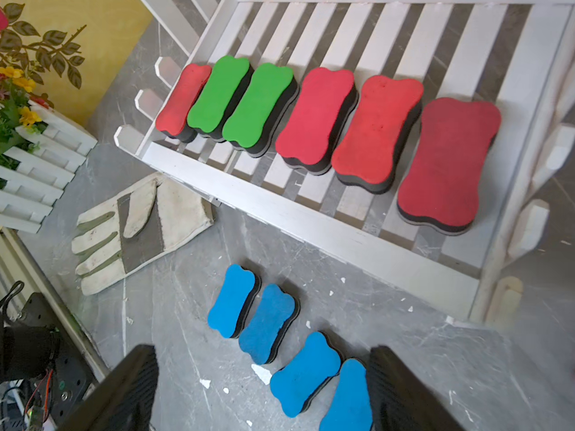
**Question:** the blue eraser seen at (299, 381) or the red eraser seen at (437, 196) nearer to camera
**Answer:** The nearer one is the red eraser.

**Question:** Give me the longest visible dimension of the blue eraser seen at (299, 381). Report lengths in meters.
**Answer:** Best guess, 0.068 meters.

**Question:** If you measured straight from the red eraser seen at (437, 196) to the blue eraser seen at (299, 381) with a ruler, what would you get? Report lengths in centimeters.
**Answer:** Just about 21.1 centimeters.

